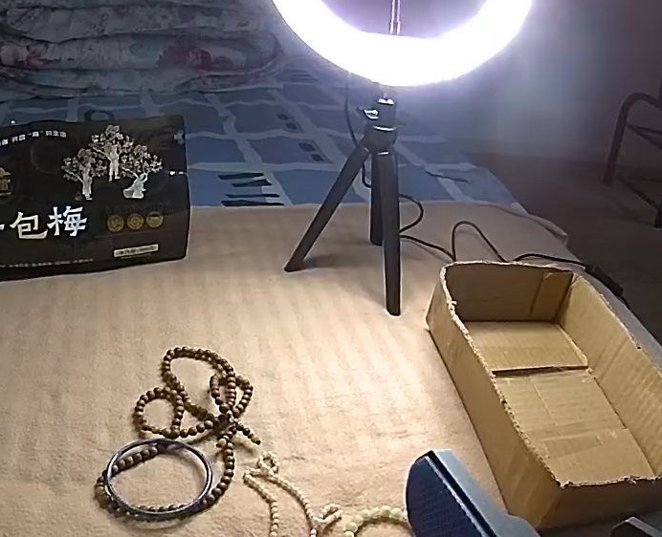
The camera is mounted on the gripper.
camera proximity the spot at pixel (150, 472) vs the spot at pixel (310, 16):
The spot at pixel (150, 472).
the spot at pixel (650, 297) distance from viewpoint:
140.4 cm.
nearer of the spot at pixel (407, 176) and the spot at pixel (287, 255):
The spot at pixel (287, 255).
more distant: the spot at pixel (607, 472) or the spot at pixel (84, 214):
The spot at pixel (84, 214).
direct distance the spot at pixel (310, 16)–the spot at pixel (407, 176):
47.7 cm.
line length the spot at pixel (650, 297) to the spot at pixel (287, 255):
119.1 cm.
